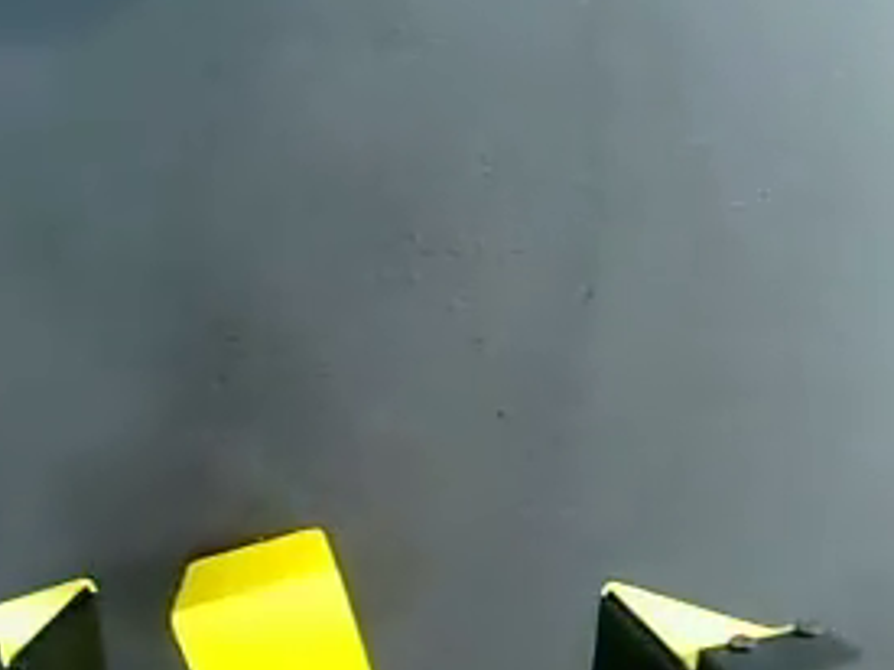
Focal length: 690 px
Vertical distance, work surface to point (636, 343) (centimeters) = 0
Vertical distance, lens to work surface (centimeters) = 14
